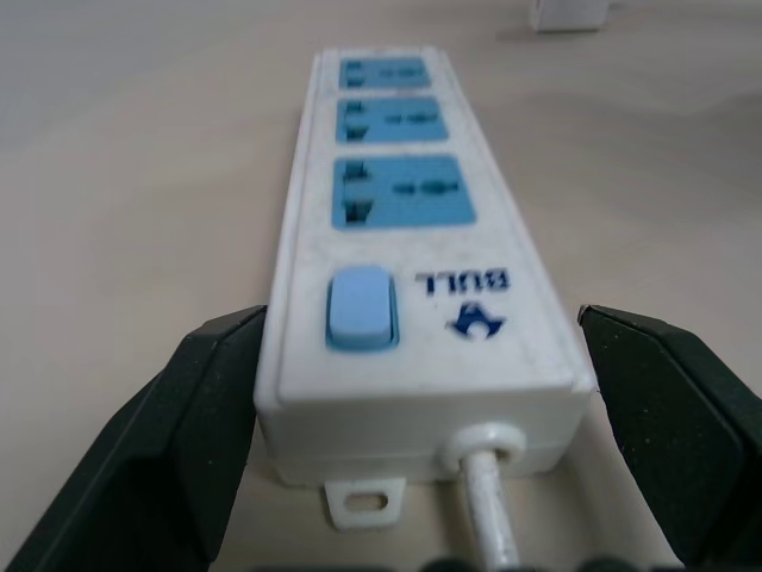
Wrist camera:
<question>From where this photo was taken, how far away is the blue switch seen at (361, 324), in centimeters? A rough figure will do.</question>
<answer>8 cm.</answer>
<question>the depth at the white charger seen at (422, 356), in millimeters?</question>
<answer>83 mm.</answer>
